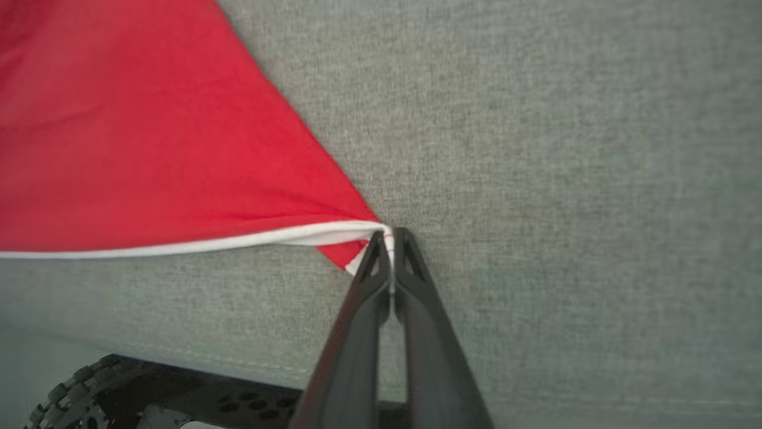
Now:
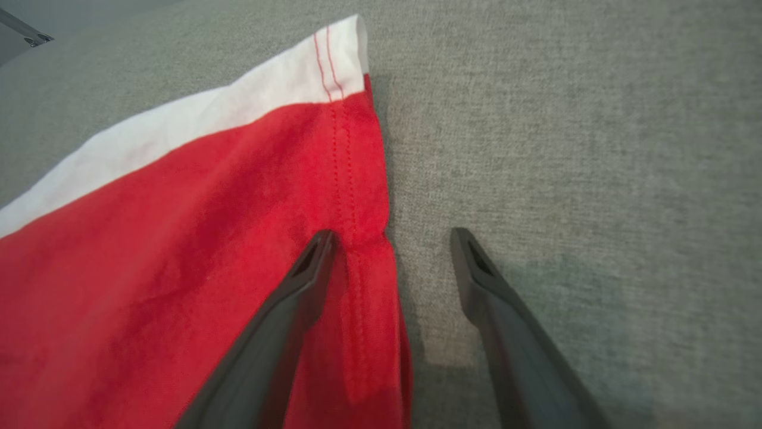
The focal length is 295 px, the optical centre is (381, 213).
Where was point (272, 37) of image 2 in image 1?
out of view
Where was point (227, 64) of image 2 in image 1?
out of view
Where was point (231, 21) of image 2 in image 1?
out of view
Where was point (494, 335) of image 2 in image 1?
on the gripper
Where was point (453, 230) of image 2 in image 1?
moved
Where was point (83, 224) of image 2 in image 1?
out of view
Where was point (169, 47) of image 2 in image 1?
out of view
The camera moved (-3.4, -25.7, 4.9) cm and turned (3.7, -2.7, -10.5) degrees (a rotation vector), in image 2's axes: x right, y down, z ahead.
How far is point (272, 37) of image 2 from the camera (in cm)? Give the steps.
Same point in image 1: out of view, so can't triangulate
Depth by eye ≈ 13.4 cm
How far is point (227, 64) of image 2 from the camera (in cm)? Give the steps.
Same point in image 1: out of view, so can't triangulate
Depth by eye ≈ 13.6 cm
